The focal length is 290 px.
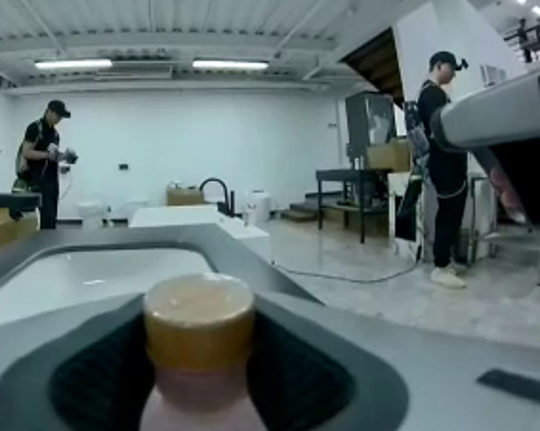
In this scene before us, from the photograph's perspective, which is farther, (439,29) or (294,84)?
(294,84)

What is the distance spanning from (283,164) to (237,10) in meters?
2.528

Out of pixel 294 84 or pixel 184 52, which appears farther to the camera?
pixel 294 84

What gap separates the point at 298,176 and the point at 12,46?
4763 mm

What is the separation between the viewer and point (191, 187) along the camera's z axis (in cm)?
439.8

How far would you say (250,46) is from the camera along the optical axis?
3.564 m

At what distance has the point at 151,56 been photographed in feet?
11.740

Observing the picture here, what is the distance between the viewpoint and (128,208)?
13.495 ft

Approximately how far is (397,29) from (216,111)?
2.804m

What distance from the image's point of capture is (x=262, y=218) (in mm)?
4836

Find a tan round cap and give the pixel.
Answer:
(201, 327)

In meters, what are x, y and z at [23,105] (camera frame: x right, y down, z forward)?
(-3.814, -1.615, 3.225)

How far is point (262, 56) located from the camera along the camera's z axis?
392.1 cm

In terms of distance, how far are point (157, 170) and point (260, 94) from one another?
207.8 centimetres

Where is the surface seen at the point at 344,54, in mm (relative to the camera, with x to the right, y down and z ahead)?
(1225, -2355, 3991)

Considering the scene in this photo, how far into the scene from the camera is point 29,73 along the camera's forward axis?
303.7cm

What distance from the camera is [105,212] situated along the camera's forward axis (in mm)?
3994

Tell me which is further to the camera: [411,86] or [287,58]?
[287,58]
